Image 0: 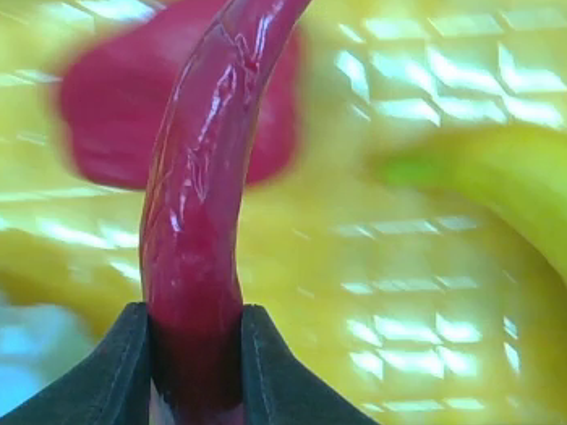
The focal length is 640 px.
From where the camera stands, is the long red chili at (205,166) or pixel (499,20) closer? the long red chili at (205,166)
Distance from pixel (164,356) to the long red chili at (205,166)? 0.038 metres
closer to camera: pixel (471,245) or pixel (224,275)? pixel (224,275)
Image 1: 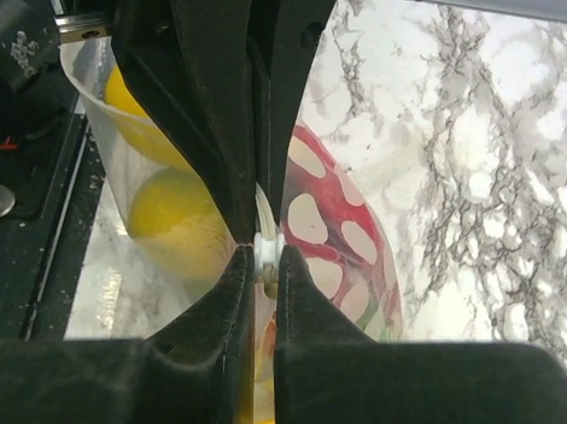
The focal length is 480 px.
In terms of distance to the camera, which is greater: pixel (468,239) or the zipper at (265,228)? pixel (468,239)
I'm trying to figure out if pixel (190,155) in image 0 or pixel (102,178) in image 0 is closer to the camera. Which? pixel (190,155) in image 0
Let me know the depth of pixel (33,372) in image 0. 0.211 metres
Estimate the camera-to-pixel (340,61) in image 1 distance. 0.505 metres
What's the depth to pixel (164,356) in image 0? 0.123 metres
